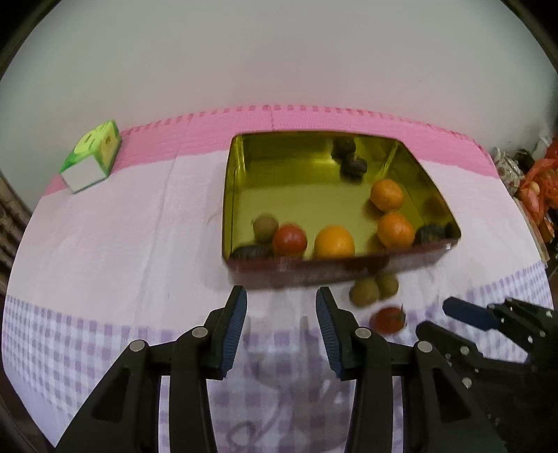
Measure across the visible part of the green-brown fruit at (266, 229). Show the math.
Real size ≈ 2.4 cm
Edges: (252, 229), (278, 229)
Apparent size = 278 - 252 = 26 px
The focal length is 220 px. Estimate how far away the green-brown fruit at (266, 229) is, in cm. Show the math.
Depth = focal length × real size / apparent size = 220 × 2.4 / 26 = 20.3 cm
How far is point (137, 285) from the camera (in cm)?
18.4
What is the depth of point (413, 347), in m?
0.066
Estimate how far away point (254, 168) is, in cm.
27.6
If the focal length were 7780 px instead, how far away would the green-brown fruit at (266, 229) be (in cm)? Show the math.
Depth = focal length × real size / apparent size = 7780 × 2.4 / 26 = 718.2 cm
